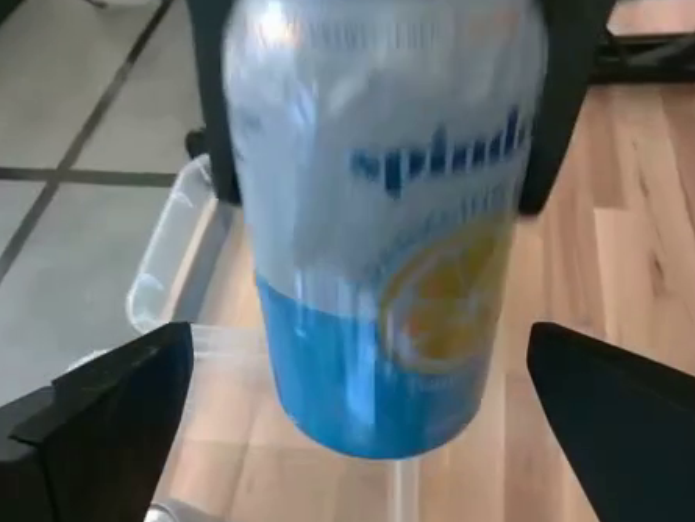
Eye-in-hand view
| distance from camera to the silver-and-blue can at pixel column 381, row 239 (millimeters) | 99 |
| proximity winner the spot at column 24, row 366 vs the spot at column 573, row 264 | spot at column 573, row 264 |
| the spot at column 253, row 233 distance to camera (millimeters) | 117 |
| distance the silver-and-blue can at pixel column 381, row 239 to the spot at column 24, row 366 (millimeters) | 1794 |
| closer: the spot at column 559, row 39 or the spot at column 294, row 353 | spot at column 559, row 39 |
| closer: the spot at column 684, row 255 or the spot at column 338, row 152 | spot at column 338, row 152 |
